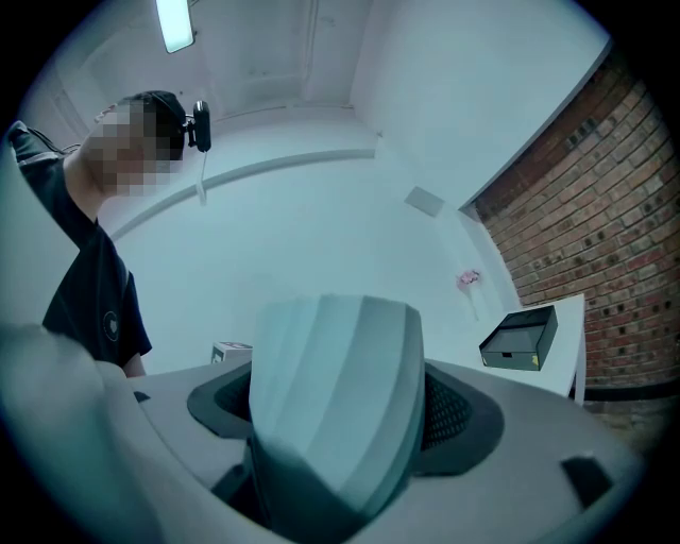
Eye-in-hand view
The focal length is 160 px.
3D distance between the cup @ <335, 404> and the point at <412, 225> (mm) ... 985
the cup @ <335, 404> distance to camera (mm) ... 55
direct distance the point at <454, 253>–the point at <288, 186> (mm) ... 1060
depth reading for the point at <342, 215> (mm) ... 819
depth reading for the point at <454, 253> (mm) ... 859
